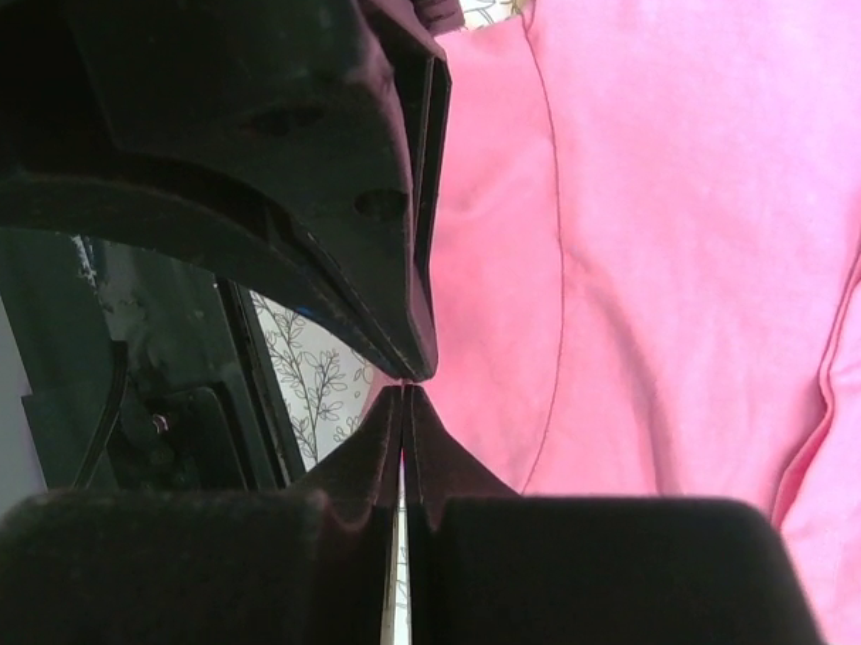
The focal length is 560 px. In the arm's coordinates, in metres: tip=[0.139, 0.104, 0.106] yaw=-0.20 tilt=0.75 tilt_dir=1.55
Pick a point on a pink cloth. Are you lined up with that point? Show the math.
Pink cloth: at (648, 302)
Spot straight below the gripper: (442, 333)
Gap right in the picture ≈ 0.085 m
Gap up in the picture ≈ 0.015 m
Picture right, in the arm's axes = (cos(yaw), sin(yaw)) = (cos(-0.20), sin(-0.20)) = (0.980, -0.199)
Picture up, in the arm's axes = (-sin(yaw), cos(yaw)) = (0.199, 0.980)
Move = gap right × picture right + gap up × picture up = 0.085 × (0.980, -0.199) + 0.015 × (0.199, 0.980) = (0.086, -0.002) m
Goal = tip + move = (0.139, 0.104) + (0.086, -0.002) = (0.225, 0.102) m
Length of the move = √(0.086² + (-0.002)²) = 0.086 m
Lined up (within 0.02 m)? 0.086 ≥ 0.02, so no
